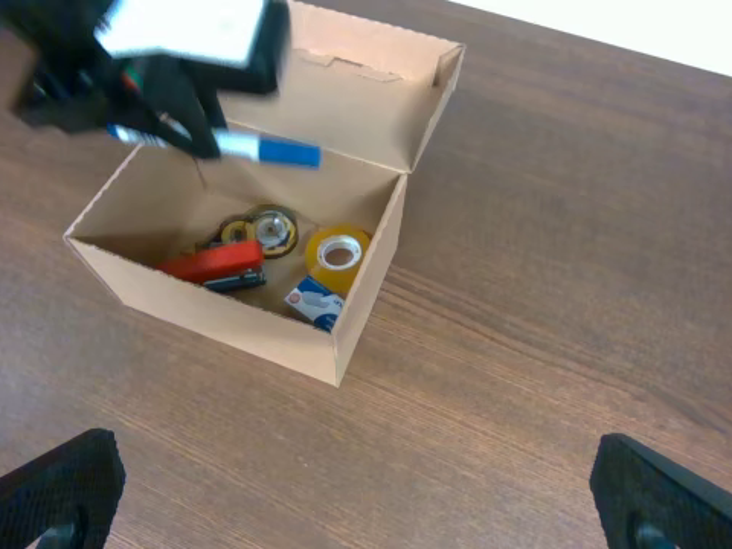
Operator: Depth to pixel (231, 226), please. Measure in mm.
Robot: Approximately 432 mm.
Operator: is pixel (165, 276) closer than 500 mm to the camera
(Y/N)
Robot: Y
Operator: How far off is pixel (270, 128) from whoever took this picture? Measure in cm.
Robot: Approximately 37.0 cm.
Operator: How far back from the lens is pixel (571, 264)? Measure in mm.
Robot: Close to 433 mm.
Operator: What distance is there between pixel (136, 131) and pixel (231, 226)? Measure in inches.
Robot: It's about 6.5 in.
